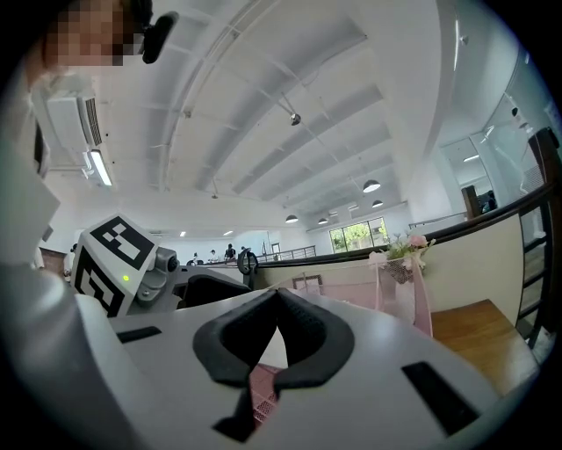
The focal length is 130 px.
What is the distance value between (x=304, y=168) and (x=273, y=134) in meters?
1.789

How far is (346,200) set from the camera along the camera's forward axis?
5.805m

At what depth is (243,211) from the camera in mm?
5328

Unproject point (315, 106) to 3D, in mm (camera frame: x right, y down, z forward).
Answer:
(763, -2436, 2218)

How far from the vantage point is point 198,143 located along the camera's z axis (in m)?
2.500

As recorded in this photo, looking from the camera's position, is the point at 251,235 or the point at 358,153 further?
the point at 251,235

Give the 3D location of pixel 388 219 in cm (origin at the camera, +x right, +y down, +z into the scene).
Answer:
(492.0, -15.0, 500.1)

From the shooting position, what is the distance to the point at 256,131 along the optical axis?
268.7 centimetres

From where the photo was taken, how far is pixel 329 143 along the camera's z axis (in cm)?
327.8

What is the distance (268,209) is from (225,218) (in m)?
1.933

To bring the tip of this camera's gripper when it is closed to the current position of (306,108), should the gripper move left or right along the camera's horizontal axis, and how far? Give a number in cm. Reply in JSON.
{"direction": "right", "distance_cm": 56.6}

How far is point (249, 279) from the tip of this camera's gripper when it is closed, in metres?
0.696

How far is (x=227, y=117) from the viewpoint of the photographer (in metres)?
2.127

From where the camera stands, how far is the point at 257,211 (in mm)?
5655

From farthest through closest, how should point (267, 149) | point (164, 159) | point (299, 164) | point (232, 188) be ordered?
point (232, 188)
point (299, 164)
point (267, 149)
point (164, 159)

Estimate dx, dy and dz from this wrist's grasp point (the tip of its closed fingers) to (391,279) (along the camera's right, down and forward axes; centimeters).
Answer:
(36.1, 12.6, 22.2)

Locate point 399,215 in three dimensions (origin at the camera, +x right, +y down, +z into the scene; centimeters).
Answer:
(529.0, -30.0, 464.5)

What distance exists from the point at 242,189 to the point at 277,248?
275.5cm

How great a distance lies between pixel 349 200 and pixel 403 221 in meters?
2.671

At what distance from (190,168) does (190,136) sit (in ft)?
3.682

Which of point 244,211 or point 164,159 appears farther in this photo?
point 244,211

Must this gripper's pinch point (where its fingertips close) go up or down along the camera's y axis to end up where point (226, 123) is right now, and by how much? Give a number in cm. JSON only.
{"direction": "up", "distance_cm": 209.2}

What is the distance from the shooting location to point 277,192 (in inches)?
209.77

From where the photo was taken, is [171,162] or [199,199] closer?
[171,162]

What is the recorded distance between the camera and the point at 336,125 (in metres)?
2.644

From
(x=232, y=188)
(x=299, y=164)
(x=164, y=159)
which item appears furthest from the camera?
(x=232, y=188)

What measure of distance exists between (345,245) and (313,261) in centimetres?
554.5
